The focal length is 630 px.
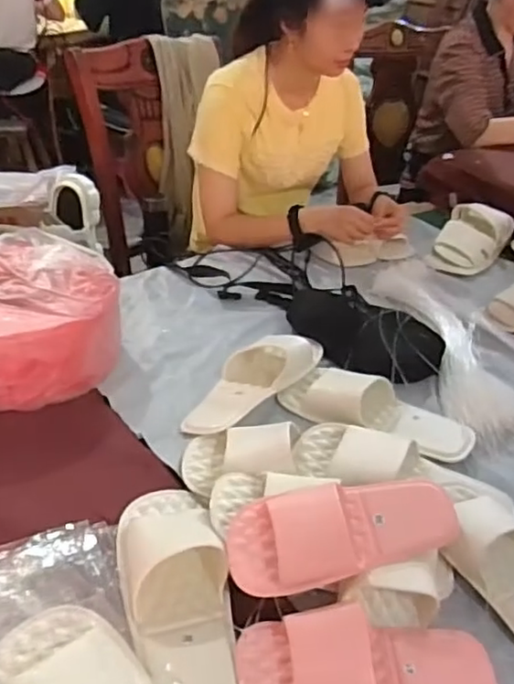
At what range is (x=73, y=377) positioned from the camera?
83.0cm

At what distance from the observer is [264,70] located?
1.149 metres

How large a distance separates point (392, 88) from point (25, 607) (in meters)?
1.739

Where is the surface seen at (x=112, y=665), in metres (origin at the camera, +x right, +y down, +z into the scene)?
(-0.124, 0.277, 0.530)

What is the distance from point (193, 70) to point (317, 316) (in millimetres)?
810

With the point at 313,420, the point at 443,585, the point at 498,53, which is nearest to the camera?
the point at 443,585

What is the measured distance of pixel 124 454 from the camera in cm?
77.8

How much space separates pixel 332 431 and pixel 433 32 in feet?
4.740

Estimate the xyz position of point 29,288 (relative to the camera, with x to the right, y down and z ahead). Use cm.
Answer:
(-30.6, -7.2, 85.1)

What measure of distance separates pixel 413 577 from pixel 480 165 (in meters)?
1.013

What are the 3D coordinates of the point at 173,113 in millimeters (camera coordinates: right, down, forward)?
(-196, -535, 1490)

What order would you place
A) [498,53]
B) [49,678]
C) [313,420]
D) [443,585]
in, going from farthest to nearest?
[498,53] → [313,420] → [443,585] → [49,678]

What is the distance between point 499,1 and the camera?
1443 millimetres

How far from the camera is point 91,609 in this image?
589 millimetres

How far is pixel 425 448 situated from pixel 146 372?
402 mm

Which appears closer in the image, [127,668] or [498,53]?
[127,668]

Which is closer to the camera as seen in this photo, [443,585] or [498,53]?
[443,585]

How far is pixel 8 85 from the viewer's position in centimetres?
216.1

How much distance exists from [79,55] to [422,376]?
38.19 inches

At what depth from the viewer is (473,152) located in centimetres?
140.7

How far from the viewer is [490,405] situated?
0.832 meters

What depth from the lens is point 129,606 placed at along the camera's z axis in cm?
59.4

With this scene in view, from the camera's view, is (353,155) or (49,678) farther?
(353,155)
